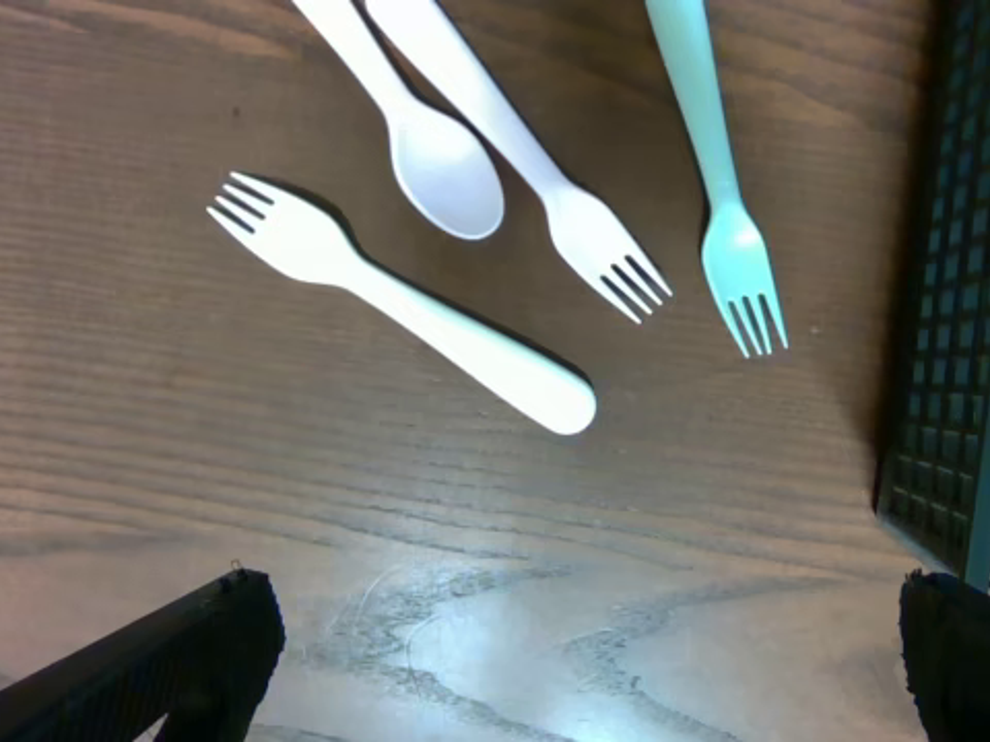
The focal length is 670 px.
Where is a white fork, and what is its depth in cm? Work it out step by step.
Location: (281, 227)
Endpoints: (223, 192), (587, 423)
Apparent size = √((587 − 223)² + (423 − 192)²) = 431 px
Physical size ≈ 15.8 cm
Depth = focal length × physical size ÷ apparent size = 670 × 15.8 ÷ 431 = 24.6 cm
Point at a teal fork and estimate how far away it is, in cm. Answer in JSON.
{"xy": [735, 260], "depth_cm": 25.7}
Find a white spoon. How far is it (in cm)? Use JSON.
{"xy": [446, 176], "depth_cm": 24.8}
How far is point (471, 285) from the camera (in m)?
0.253
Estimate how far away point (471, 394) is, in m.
0.253
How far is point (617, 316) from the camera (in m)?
0.258
